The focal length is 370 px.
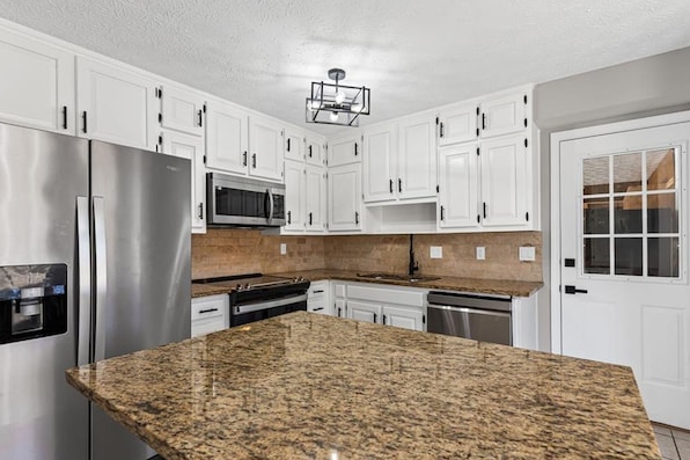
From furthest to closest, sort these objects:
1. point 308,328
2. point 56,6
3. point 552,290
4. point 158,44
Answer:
point 552,290 > point 158,44 > point 56,6 > point 308,328

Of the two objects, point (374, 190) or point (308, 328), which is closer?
point (308, 328)

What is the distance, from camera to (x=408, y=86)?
2739 mm

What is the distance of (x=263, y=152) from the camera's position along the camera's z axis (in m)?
3.34

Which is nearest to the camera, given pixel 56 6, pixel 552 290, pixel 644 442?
pixel 644 442

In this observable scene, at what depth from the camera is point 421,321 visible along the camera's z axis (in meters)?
3.00

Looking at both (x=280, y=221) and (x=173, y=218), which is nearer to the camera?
(x=173, y=218)

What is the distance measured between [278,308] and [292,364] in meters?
1.97

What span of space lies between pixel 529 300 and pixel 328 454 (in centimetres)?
260

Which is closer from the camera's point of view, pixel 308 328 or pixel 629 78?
pixel 308 328

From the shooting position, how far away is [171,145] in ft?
8.61

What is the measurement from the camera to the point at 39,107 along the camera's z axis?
1.98m

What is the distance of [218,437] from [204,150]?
8.33 feet

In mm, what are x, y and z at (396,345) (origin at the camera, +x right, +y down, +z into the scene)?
(175, 394, 1255)

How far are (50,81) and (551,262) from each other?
353cm

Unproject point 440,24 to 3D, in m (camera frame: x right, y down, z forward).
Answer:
(0.50, -1.07, 1.95)

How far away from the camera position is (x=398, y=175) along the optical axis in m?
3.46

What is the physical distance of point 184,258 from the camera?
2.24m

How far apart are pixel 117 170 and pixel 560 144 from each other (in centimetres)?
305

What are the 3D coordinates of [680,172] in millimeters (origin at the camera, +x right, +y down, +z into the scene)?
(2205, -380, 2456)

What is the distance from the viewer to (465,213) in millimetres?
3079

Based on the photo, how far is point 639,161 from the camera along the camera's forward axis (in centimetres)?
260

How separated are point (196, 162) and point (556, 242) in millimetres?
2844
